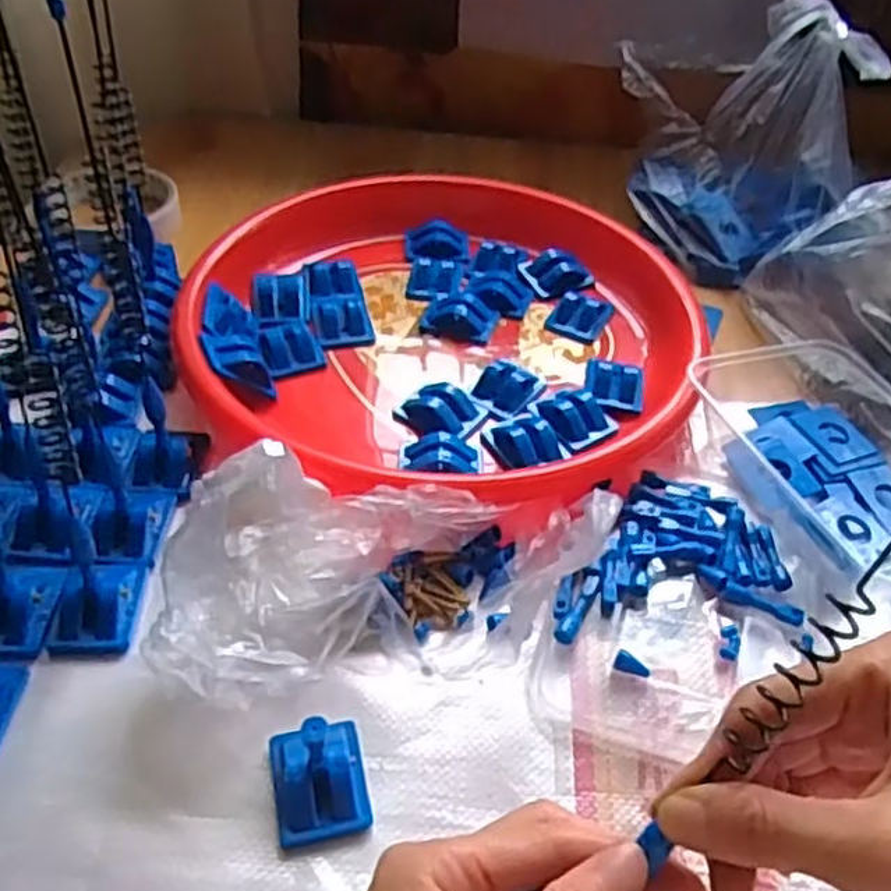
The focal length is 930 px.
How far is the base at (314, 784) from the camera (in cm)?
34.9
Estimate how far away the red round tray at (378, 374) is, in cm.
54.4
